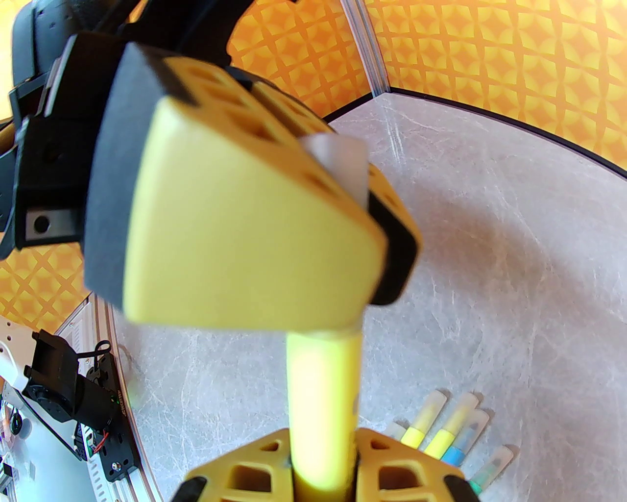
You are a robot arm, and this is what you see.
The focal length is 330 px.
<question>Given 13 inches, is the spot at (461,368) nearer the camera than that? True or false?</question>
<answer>true</answer>
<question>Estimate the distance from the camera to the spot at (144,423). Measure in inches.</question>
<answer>12.4 inches</answer>
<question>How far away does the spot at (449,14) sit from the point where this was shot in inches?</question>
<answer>15.6 inches</answer>
